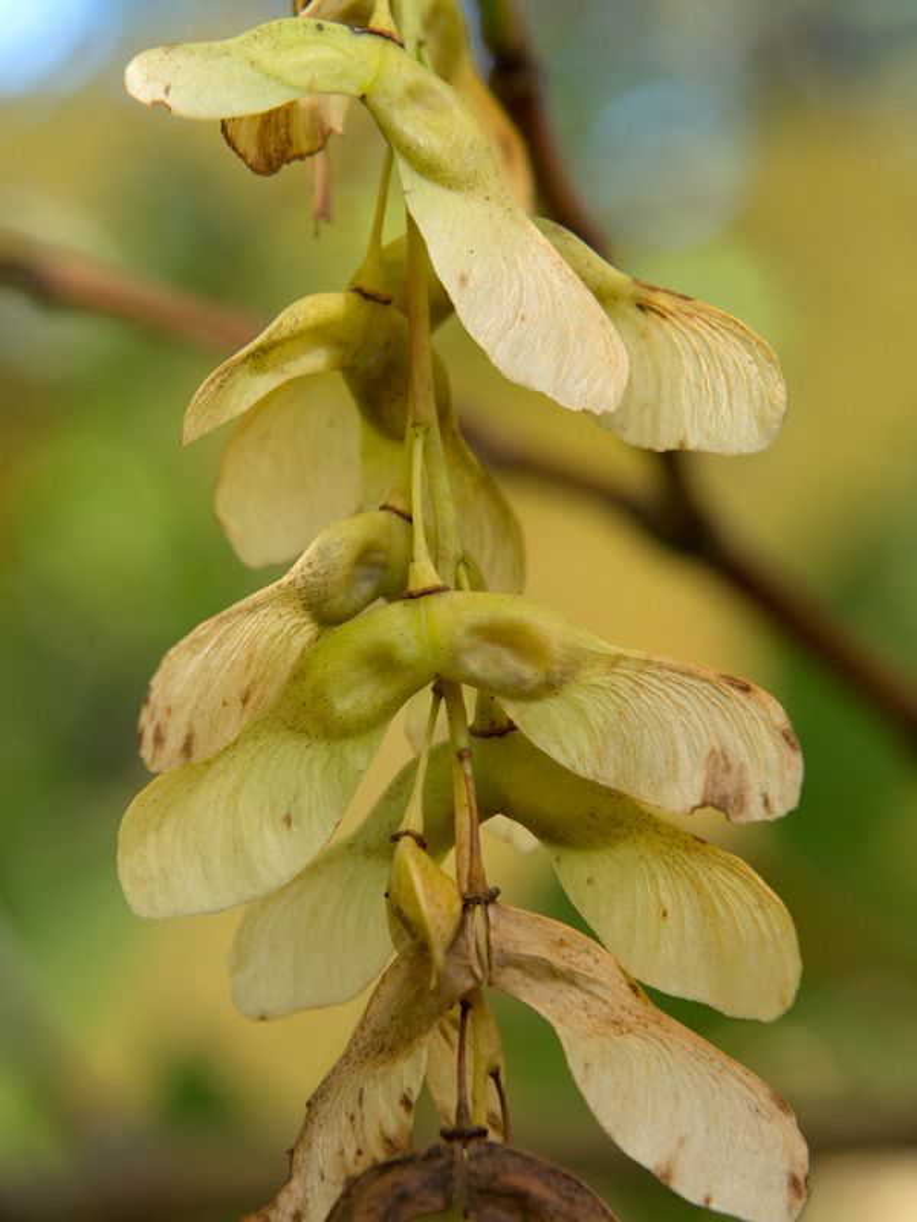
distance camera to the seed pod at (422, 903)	211 millimetres
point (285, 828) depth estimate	217 millimetres
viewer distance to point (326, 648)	223 millimetres
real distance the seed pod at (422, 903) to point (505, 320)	45 millimetres
